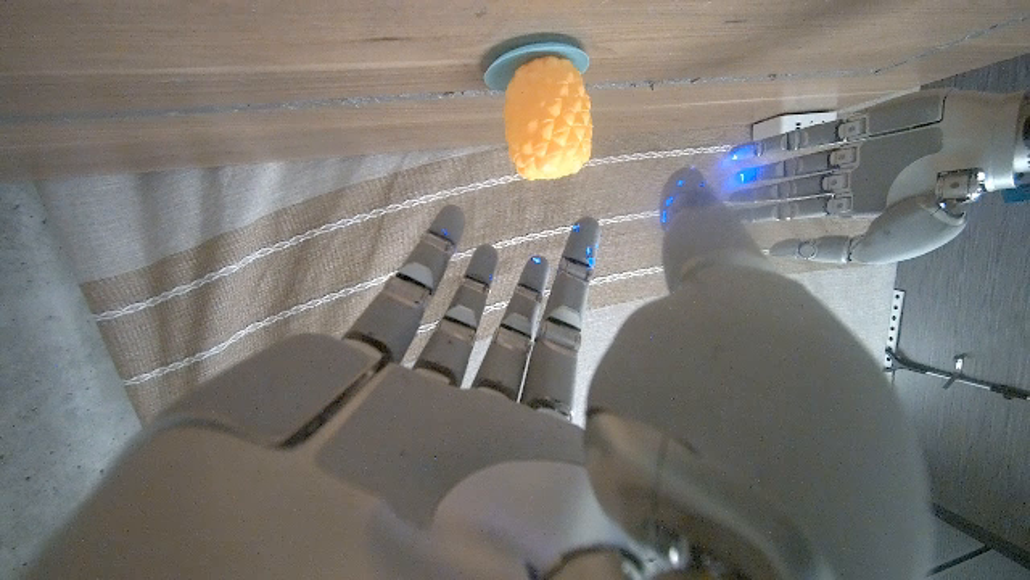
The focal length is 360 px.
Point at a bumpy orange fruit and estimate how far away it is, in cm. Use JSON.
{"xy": [549, 126], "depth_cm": 30.7}
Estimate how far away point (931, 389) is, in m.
1.636
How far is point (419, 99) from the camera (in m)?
0.388
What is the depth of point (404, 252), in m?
0.643
